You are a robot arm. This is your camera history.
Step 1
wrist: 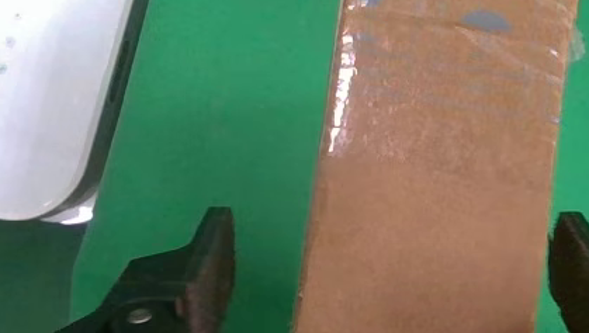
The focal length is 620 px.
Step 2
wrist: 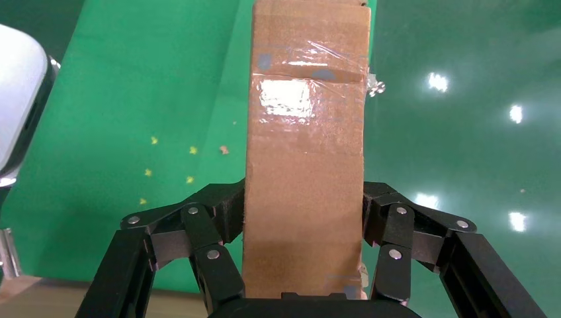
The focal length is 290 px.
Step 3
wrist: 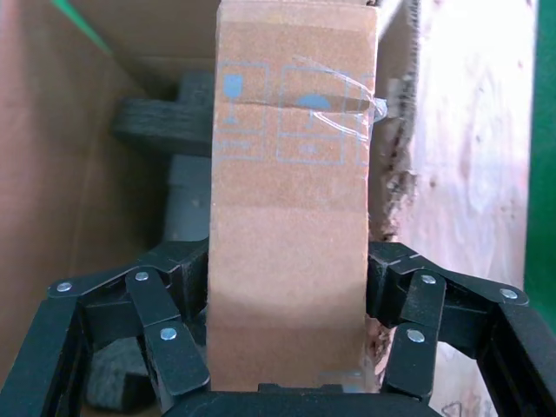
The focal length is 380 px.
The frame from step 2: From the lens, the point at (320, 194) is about 0.123 m away.
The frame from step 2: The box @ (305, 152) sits 0.122 m from the camera.
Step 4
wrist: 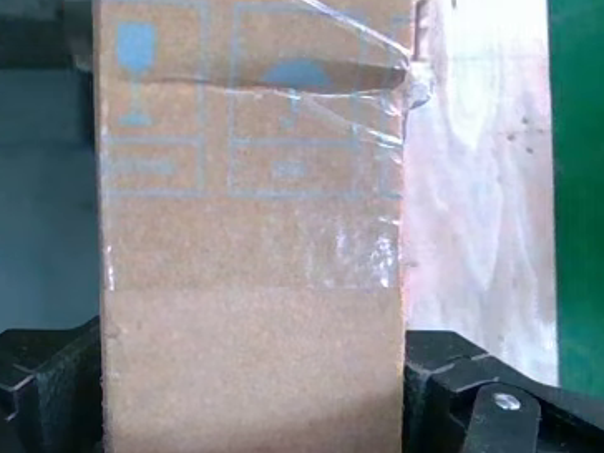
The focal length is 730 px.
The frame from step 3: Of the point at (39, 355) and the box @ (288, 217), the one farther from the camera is the box @ (288, 217).
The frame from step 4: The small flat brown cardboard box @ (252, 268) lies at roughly 0.120 m from the camera.
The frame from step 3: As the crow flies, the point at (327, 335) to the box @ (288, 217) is 0.040 m.
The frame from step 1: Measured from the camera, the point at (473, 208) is 0.128 m away.
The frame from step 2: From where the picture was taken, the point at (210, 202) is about 0.119 m away.
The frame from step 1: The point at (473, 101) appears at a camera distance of 0.132 m.
